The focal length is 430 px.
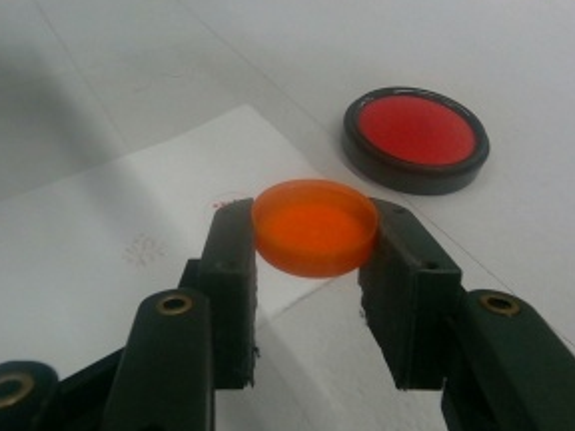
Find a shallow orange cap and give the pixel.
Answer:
(314, 224)

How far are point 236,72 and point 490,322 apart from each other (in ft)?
0.732

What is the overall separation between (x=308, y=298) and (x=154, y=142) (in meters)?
0.110

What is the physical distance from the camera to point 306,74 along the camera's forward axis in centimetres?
25.9

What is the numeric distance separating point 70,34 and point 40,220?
16.6 cm

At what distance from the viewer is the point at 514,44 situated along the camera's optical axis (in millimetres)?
300

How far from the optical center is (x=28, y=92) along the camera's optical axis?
0.232m

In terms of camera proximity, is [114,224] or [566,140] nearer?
[114,224]

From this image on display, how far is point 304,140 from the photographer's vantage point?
0.217 meters

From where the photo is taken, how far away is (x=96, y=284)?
154 millimetres

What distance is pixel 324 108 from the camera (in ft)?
0.777

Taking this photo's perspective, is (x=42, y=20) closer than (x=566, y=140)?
No

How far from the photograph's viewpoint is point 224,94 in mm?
240

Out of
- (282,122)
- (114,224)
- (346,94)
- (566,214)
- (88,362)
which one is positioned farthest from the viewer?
(346,94)

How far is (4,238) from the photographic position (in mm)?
165

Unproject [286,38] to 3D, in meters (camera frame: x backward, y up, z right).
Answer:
(-0.288, 0.118, -0.001)

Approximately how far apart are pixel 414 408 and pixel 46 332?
4.75 inches

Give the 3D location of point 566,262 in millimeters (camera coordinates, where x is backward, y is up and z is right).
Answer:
(-176, -19, 111)
